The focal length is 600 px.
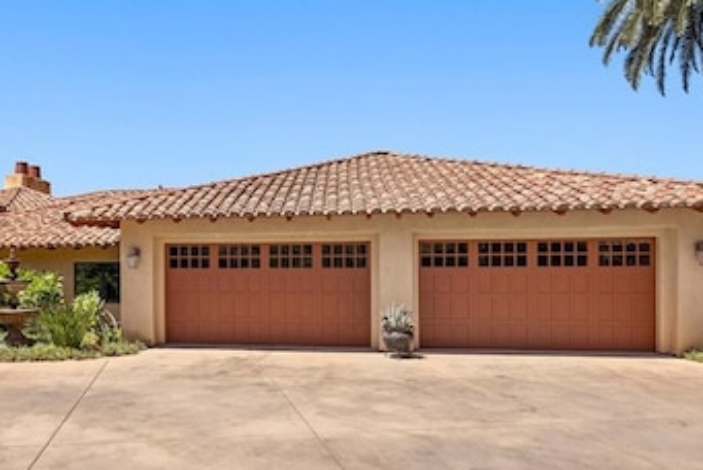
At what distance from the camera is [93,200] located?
24.8m

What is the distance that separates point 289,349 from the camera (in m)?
15.0

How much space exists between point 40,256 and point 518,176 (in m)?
14.8

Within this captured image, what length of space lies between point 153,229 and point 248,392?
7.04 metres

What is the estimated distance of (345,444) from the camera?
279 inches

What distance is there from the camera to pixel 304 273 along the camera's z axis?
1561cm

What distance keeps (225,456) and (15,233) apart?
53.1 feet

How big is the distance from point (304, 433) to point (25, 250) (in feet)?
49.6

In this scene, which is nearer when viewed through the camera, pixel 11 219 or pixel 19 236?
pixel 19 236

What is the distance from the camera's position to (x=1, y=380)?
10.0 m

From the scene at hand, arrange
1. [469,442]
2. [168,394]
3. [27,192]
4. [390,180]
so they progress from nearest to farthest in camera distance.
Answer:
[469,442]
[168,394]
[390,180]
[27,192]

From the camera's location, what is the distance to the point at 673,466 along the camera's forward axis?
6.93 metres

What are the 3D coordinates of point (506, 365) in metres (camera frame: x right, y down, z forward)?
(3.07, 2.76, 13.24)

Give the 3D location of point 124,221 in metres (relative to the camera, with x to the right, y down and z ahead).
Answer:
(-5.87, -0.36, 14.78)

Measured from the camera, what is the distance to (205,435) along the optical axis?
709 cm

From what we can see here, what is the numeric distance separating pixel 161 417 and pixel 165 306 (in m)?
7.91

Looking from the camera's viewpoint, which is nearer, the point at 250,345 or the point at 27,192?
the point at 250,345

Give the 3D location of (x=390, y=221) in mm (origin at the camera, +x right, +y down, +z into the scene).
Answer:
(830, -292, 15219)

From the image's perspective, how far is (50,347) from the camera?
42.5 ft

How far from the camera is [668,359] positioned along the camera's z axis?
14.6 meters

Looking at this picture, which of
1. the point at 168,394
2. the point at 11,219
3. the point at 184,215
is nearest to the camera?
the point at 168,394

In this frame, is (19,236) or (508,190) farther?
(19,236)

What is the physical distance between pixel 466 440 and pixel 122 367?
289 inches
